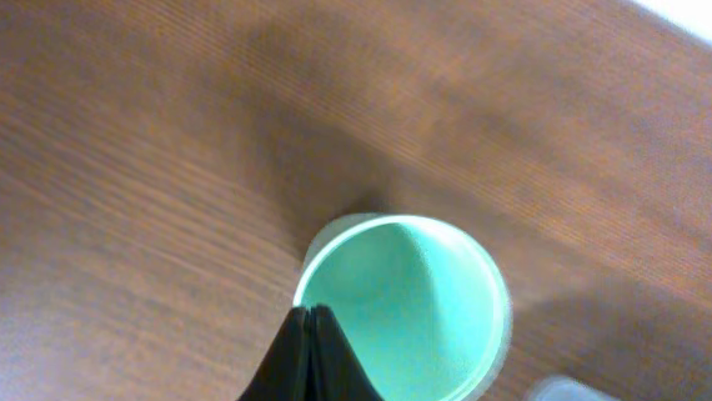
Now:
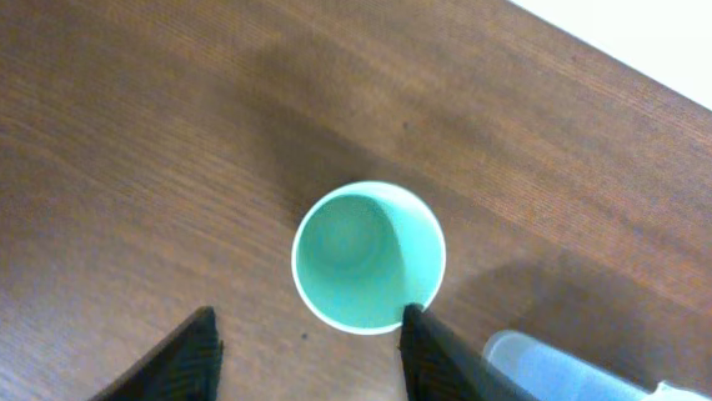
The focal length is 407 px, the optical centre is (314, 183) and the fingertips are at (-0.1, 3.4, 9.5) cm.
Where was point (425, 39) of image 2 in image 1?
[461, 12]
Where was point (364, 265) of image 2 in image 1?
[384, 302]
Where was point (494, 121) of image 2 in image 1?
[548, 119]
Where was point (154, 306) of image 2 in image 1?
[121, 350]
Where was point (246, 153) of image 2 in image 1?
[235, 160]
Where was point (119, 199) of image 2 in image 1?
[74, 219]
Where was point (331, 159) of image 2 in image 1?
[343, 167]
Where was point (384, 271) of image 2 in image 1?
[412, 312]
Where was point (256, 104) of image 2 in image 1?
[247, 97]
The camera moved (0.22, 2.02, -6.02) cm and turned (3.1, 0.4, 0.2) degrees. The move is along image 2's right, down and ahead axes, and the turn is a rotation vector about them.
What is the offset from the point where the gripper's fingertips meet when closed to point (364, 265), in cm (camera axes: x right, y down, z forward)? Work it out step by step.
In image 1: (384, 302)
Lens distortion: small
Without the rotation = (384, 302) rotated by (-3.1, -0.4, -0.2) degrees = (383, 326)
Parallax in y = 326 - 265 = 61 px
Pixels from centre = 326 - 183 = 143 px
Depth = (focal length * move down - pixels from centre * move ahead) / parallax = (407 * 2.02 - 143 * (-6.02)) / 61 = (822.14 - (-860.86)) / 61 = 1683 / 61 = 27.6 cm
Right of the camera = (x - centre x) * depth / focal length = (364 - 314) * 27.6 / 407 = 3.4 cm
Down from the camera = (y - centre y) * depth / focal length = (265 - 183) * 27.6 / 407 = 5.6 cm
From the fingertips = (right, down, depth) - fingertips = (3.4, 5.6, 27.6) - (-0.1, 3.4, 9.5) = (3.5, 2.2, 18.1) cm
If I closed now, would that point be between the fingertips? no
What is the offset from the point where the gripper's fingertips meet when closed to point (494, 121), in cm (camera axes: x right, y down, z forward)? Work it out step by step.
In image 1: (548, 119)
Lens distortion: small
Without the rotation = (548, 119) rotated by (-3.1, -0.4, -0.2) degrees = (542, 141)
Parallax in x = 542 - 494 = 48 px
Pixels from centre = 542 - 314 = 228 px
Depth = (focal length * move right - pixels from centre * move ahead) / parallax = (407 * 0.22 - 228 * (-6.02)) / 48 = (89.54 - (-1372.56)) / 48 = 1462.1 / 48 = 30.5 cm
Right of the camera = (x - centre x) * depth / focal length = (494 - 314) * 30.5 / 407 = 13.5 cm
Down from the camera = (y - centre y) * depth / focal length = (121 - 183) * 30.5 / 407 = -4.6 cm
From the fingertips = (right, down, depth) - fingertips = (13.5, -4.6, 30.5) - (-0.1, 3.4, 9.5) = (13.6, -8.0, 21.0) cm
If I closed now, would that point be between the fingertips? no
